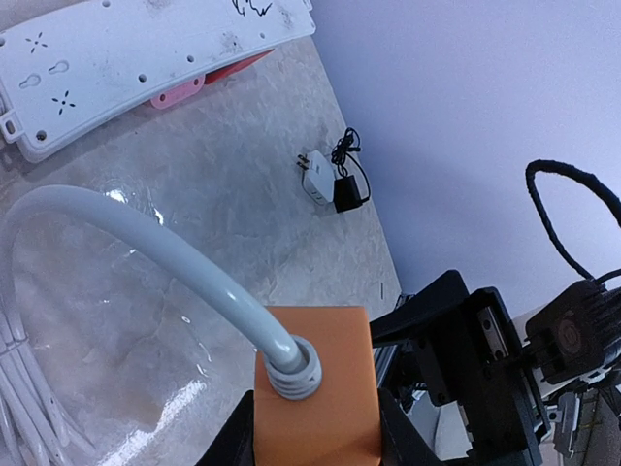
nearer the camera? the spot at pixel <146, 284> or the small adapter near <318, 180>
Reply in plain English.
Of the spot at pixel <146, 284> and the small adapter near <318, 180>, the camera is closer to the spot at pixel <146, 284>.
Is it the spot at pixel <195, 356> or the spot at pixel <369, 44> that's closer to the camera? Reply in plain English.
For the spot at pixel <195, 356> versus the spot at pixel <369, 44>, closer to the camera is the spot at pixel <195, 356>.
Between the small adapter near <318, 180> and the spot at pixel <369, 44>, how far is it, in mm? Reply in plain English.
The actual distance between the spot at pixel <369, 44> and the small adapter near <318, 180> is close to 373 mm.
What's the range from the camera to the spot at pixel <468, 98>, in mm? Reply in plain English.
The camera sees the spot at pixel <468, 98> at a depth of 578 mm.
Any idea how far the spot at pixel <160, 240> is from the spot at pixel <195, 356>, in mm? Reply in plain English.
The Euclidean distance from the spot at pixel <160, 240> to the spot at pixel <195, 356> measures 215 mm.
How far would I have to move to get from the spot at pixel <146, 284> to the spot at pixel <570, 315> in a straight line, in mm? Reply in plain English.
The vector from the spot at pixel <146, 284> to the spot at pixel <570, 315> has a length of 251 mm.
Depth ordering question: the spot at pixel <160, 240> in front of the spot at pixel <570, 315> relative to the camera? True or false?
true
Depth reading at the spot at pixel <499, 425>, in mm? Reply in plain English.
Looking through the camera, the spot at pixel <499, 425> is about 148 mm away.
